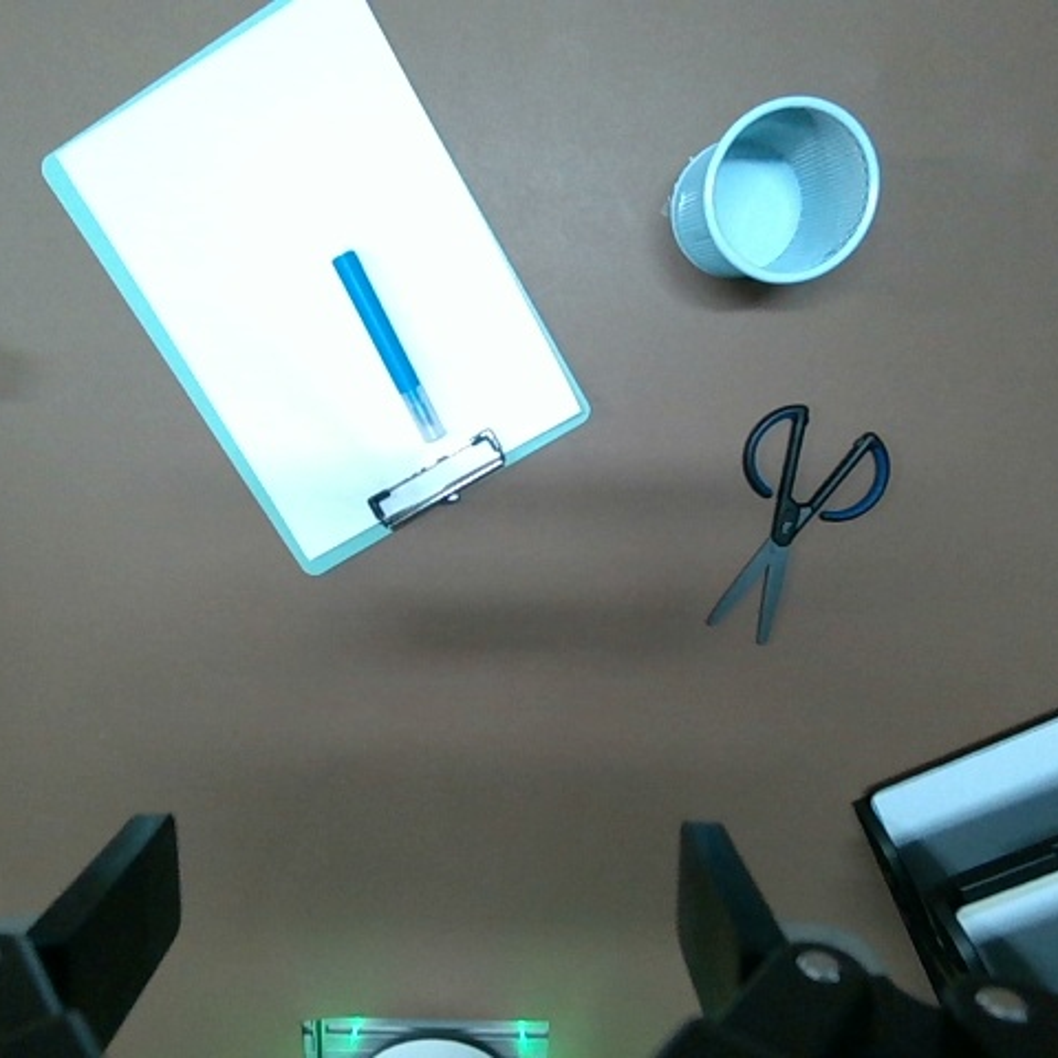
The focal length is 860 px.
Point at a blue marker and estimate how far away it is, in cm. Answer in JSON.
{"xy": [351, 274], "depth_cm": 52.3}
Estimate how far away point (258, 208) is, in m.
0.53
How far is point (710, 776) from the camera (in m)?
0.62
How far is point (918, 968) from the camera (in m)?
0.66
